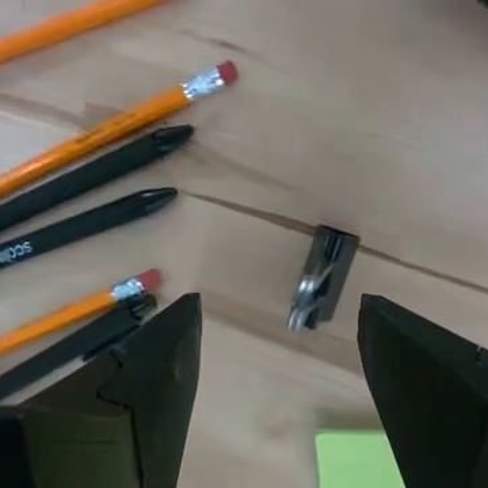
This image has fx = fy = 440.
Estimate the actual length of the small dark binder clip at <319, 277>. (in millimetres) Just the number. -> 37
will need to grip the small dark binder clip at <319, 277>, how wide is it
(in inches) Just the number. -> 0.6
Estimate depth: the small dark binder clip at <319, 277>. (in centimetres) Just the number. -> 15.4
